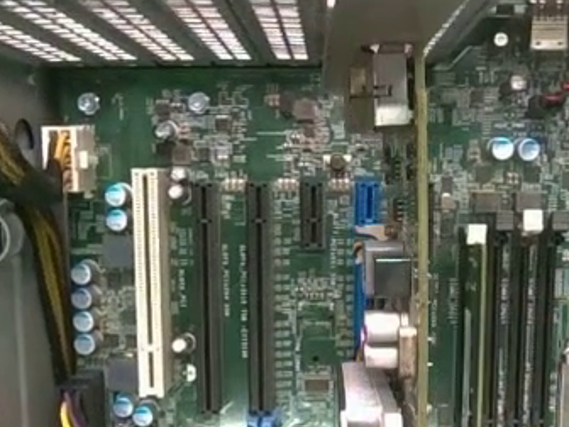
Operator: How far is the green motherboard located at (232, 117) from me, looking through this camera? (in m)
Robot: About 0.259m.
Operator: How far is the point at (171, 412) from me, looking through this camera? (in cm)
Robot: Approximately 26.5cm.
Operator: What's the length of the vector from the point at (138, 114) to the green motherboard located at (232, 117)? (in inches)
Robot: It comes to 1.4in.
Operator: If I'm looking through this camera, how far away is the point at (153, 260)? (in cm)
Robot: The point at (153, 260) sits about 24.9cm away.
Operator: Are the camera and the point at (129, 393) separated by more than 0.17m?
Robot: Yes
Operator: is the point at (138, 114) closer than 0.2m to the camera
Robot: No
